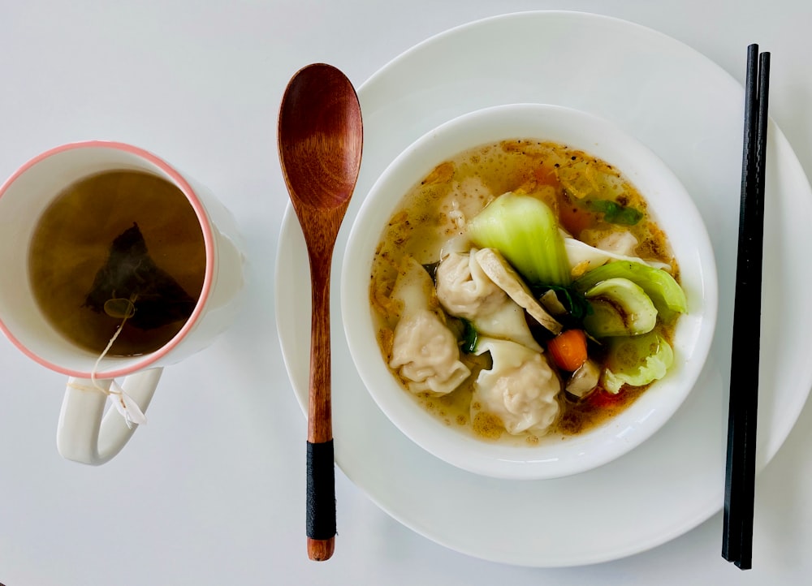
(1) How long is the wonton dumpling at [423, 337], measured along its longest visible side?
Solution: 6.3 cm
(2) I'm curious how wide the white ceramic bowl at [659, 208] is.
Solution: 16.0 cm
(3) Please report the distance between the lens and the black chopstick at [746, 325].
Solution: 40.6 cm
